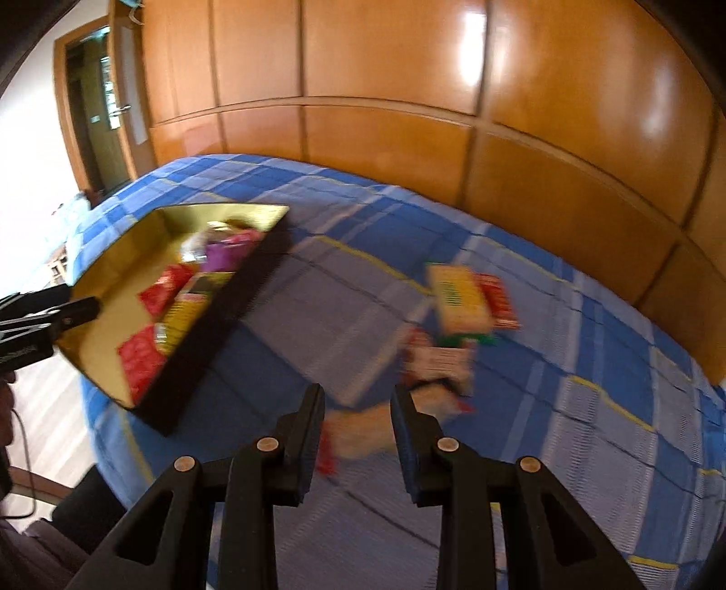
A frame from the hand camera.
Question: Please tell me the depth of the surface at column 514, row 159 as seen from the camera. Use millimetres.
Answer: Somewhere near 330mm.

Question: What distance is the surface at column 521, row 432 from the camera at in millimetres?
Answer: Roughly 190mm from the viewpoint.

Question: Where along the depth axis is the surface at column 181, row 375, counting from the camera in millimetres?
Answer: The surface at column 181, row 375 sits about 179mm away.

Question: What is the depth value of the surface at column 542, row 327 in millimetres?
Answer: About 261mm from the camera.

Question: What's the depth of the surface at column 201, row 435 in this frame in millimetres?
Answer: About 177mm.

